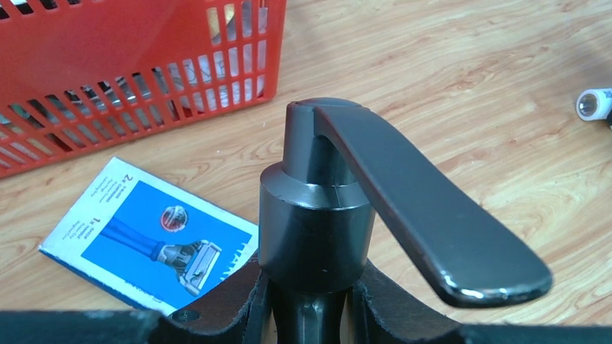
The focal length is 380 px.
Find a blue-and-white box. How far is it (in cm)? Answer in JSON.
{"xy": [143, 238], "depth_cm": 35.4}
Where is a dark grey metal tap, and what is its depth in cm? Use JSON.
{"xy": [326, 225], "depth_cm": 8.8}
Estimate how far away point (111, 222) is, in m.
0.359
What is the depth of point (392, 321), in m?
0.073
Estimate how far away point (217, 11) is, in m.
0.311
